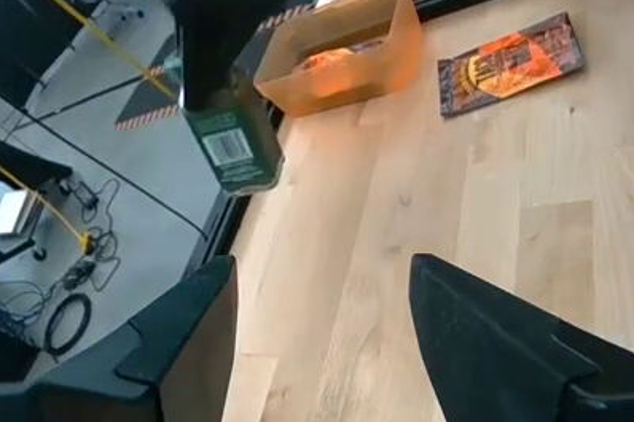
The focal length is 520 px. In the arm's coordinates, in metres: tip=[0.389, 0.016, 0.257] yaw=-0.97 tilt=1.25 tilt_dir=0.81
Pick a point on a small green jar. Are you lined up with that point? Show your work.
Small green jar: at (233, 140)
Where the gripper would land if it went straight down: below the image
Offset right in the image ~ -0.091 m
Offset up in the image ~ 0.208 m
Image right, in the arm's axes = (cos(yaw), sin(yaw)) = (cos(-0.97), sin(-0.97)) = (0.565, -0.825)
Image up, in the arm's axes = (-sin(yaw), cos(yaw)) = (0.825, 0.565)
Move = offset right * image right + offset up * image up = -0.091 * (0.565, -0.825) + 0.208 * (0.825, 0.565) = (0.120, 0.193) m
New position = tip + move = (0.389, 0.016) + (0.120, 0.193) = (0.509, 0.209) m
Length of the move = sqrt(0.120**2 + 0.193**2) = 0.227 m
Lined up (within 0.02 m)? 0.227 >= 0.02, so no
